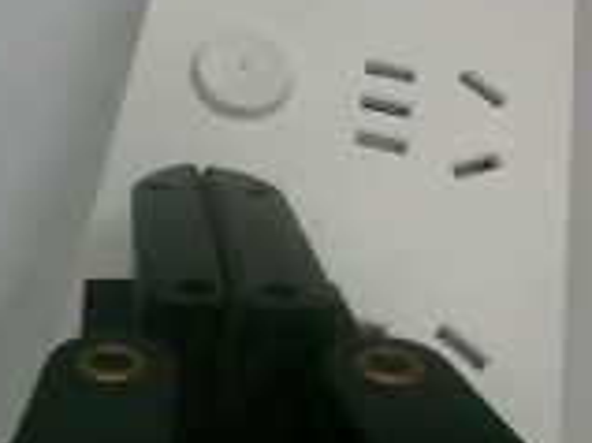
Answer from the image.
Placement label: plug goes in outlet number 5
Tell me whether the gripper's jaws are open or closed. The gripper's jaws are closed, or very nearly so.
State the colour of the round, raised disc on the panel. The round disc is white.
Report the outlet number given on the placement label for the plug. The plug goes in outlet number 5.
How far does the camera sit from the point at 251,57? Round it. 13 centimetres.
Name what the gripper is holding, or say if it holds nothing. Nothing
